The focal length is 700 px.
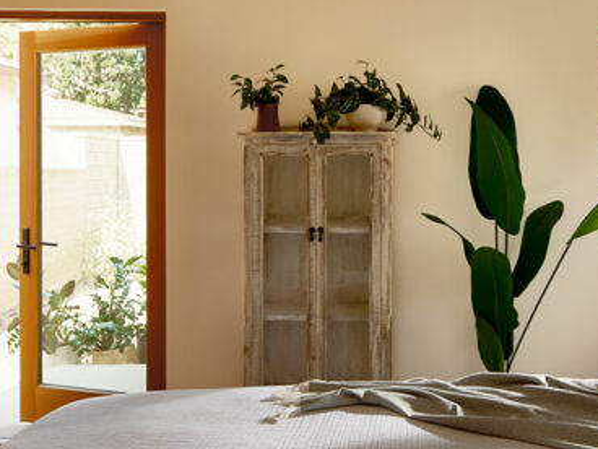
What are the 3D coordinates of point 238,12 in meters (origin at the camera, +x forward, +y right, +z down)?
(3.34, -0.28, -1.01)

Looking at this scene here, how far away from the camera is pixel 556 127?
323 centimetres

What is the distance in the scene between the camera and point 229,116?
3386mm

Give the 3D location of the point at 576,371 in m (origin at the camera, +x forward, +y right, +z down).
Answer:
(3.33, 1.34, 0.71)

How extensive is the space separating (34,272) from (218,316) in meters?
0.97

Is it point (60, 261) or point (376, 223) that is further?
point (60, 261)

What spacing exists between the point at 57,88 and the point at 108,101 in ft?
0.85

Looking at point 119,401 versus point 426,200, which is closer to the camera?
point 119,401

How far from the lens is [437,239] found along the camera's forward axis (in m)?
3.36

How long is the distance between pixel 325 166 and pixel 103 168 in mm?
1212

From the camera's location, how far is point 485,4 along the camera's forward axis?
3.21 meters

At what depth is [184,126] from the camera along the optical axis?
343 cm

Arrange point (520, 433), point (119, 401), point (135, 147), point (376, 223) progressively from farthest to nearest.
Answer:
point (135, 147) → point (376, 223) → point (119, 401) → point (520, 433)

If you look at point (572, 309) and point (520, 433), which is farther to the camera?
point (572, 309)

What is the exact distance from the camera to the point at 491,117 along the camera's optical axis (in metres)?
3.11

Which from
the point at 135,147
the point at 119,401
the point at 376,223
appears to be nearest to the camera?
the point at 119,401

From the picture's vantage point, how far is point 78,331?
3.74 metres

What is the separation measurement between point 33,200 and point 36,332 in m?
0.65

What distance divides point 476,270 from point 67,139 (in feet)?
6.94

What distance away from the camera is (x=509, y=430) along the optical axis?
180 cm

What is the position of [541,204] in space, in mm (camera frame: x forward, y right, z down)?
(3278, 1175, -96)

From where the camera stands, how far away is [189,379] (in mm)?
3550

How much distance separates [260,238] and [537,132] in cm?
140
